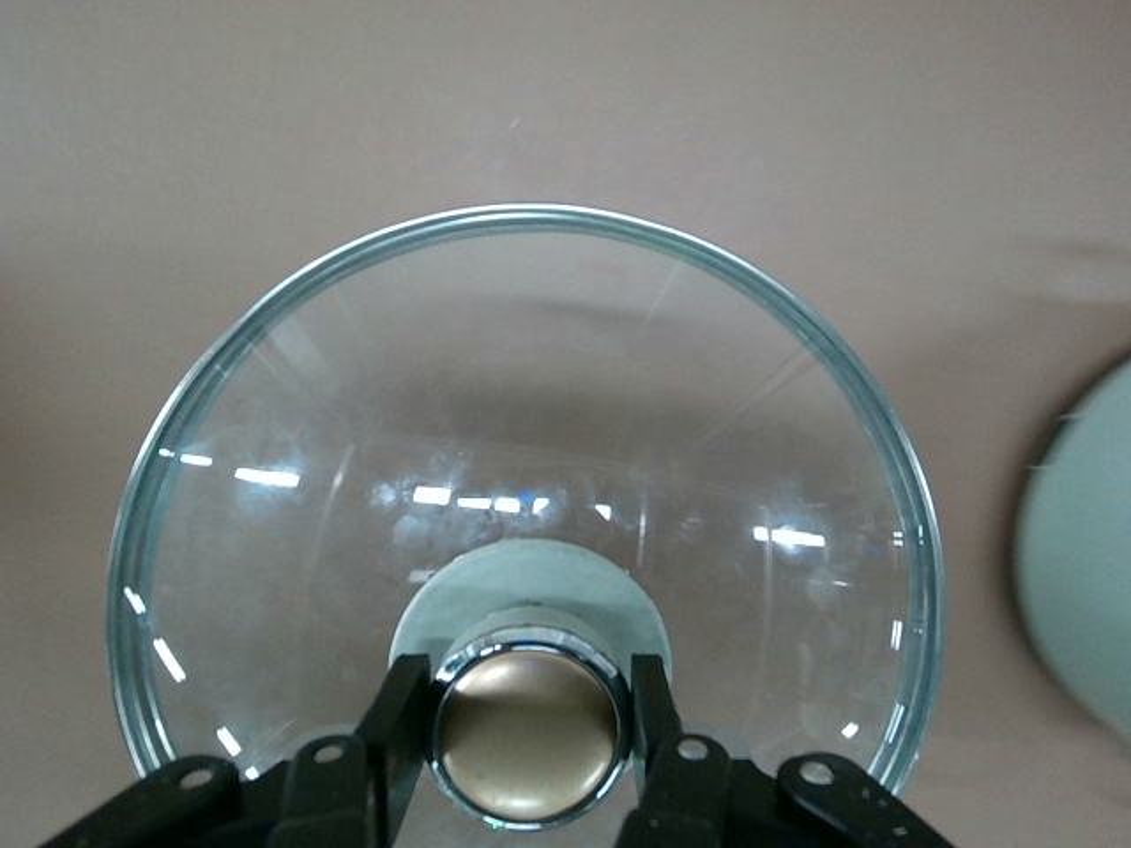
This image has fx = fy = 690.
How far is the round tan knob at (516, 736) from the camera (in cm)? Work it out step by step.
True span ≈ 3.7 cm
Edges: (437, 736), (617, 736)
Apparent span = 617 − 437 = 180 px
Distance from the camera = focal length × true span / apparent span = 690 × 3.7 / 180 = 14.2 cm
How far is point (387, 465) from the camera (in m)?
0.333
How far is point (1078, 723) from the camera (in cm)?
40.8
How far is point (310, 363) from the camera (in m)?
0.315
